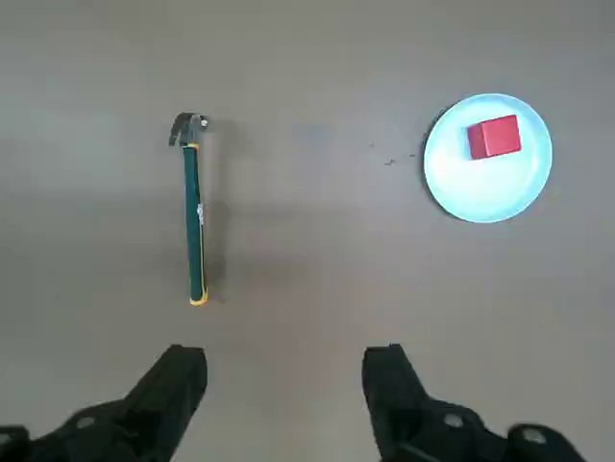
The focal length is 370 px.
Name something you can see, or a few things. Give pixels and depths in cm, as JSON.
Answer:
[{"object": "brown table", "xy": [317, 280], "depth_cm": 58.4}, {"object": "slim green-handled hammer", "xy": [195, 221], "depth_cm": 52.3}, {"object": "small red wooden cube", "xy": [493, 137], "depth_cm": 50.4}, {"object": "round white plate", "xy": [461, 188], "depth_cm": 55.3}]

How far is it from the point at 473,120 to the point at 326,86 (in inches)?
8.66

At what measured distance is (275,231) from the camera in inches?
22.59

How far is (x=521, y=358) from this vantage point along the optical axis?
596 millimetres

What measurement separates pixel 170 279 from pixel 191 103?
0.893 ft

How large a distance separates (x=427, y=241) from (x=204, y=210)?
1.134ft

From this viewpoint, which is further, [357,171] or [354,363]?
[354,363]

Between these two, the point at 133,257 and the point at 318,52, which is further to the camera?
the point at 133,257

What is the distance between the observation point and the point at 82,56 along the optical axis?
54.1 cm

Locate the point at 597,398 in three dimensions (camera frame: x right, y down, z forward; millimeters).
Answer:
(468, 267, 602)

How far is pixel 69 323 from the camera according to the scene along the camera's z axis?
0.60m

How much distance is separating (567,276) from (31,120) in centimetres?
85.7

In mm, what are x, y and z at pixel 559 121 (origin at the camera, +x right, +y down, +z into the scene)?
(366, -166, 541)

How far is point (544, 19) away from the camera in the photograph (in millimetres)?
521

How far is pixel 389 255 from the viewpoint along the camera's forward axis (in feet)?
1.89

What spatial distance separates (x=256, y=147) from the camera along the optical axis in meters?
0.56

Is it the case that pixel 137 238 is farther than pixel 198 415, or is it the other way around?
pixel 198 415

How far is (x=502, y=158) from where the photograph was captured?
0.55 meters
